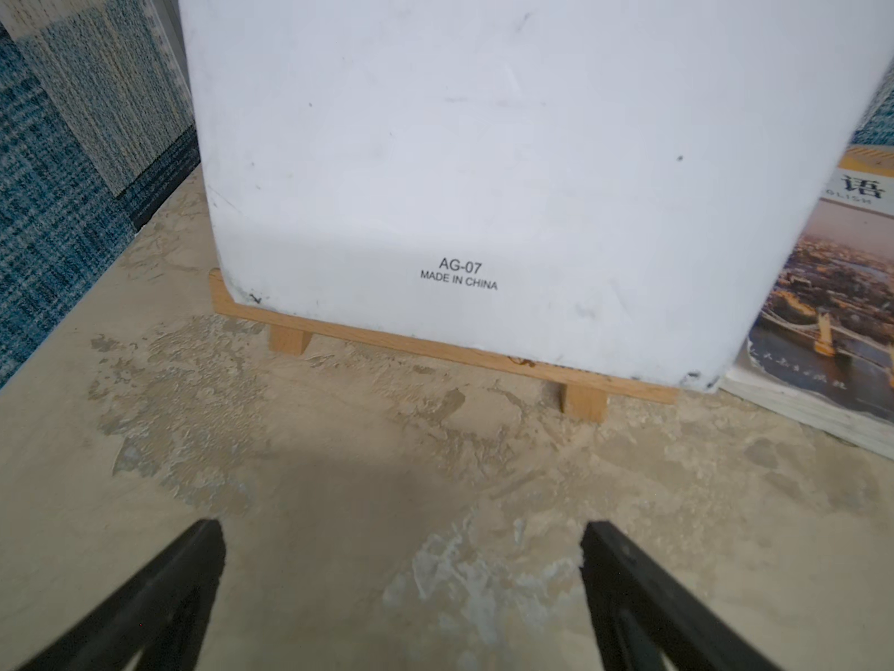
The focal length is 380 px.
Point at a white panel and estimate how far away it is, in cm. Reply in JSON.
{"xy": [497, 145], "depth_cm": 10.4}
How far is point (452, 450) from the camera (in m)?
0.172
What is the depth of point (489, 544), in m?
0.149
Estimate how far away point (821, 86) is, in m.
0.085
